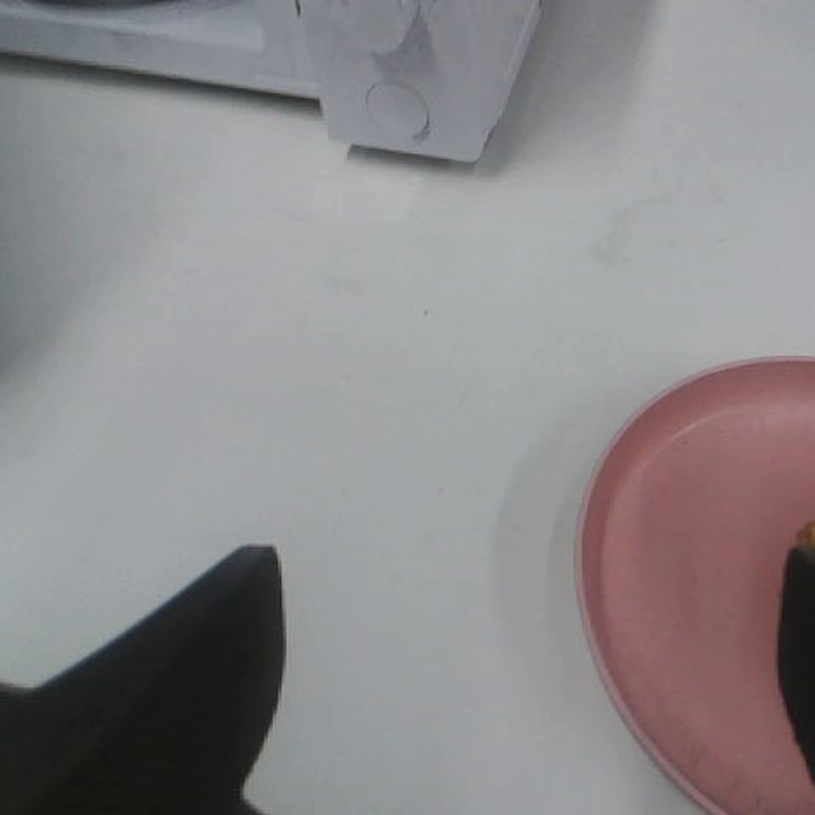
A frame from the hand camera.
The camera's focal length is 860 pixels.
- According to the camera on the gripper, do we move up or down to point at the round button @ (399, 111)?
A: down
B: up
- B
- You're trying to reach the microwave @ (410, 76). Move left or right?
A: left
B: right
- A
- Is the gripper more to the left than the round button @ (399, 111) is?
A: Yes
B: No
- B
